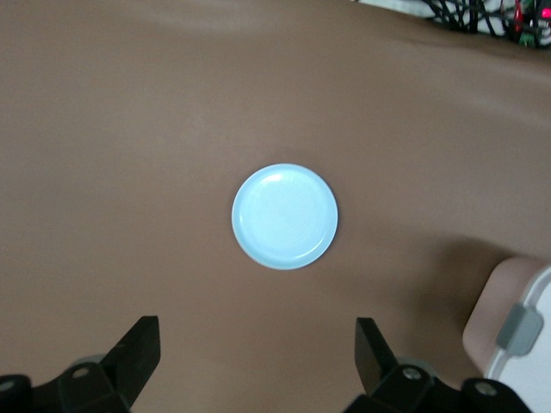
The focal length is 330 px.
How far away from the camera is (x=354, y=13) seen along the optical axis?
571 millimetres

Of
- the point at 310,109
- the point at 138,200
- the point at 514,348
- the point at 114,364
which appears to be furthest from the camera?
the point at 138,200

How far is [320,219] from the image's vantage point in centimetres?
59.0

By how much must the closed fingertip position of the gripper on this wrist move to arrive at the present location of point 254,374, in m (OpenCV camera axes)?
(-0.035, 0.250, 0.465)

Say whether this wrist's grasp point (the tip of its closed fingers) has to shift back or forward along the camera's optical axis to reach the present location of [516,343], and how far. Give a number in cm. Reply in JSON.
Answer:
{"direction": "forward", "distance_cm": 26.1}

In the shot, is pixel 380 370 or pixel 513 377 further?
pixel 513 377

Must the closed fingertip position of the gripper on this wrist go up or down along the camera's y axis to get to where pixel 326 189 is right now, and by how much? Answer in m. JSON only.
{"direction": "up", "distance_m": 0.098}

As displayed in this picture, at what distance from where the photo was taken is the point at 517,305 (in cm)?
43.4

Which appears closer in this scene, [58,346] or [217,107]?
[217,107]

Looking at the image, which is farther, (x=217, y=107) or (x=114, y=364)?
(x=217, y=107)

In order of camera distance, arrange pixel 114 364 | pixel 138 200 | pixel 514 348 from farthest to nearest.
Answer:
pixel 138 200 > pixel 514 348 > pixel 114 364

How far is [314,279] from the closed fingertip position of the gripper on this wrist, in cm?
45.3

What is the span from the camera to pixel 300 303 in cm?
61.2

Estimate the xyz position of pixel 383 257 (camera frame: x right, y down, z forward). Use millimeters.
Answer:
(187, 85, 593)

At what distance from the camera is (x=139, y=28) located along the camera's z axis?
607 millimetres

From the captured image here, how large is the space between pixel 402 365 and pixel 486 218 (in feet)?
1.847

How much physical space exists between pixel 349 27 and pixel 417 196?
1.032ft

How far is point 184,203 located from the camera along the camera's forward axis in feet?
2.033

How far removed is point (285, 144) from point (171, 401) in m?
0.541

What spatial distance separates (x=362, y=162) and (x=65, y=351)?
27.02 inches

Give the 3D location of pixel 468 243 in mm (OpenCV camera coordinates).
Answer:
(332, 57, 577)

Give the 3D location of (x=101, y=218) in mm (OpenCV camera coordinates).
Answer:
(-340, 15, 637)

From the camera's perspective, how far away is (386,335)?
23.65 inches

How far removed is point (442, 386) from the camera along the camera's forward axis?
0.350 feet

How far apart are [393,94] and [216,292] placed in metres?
0.477

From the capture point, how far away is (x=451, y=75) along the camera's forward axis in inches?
22.14

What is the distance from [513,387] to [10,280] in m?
0.880
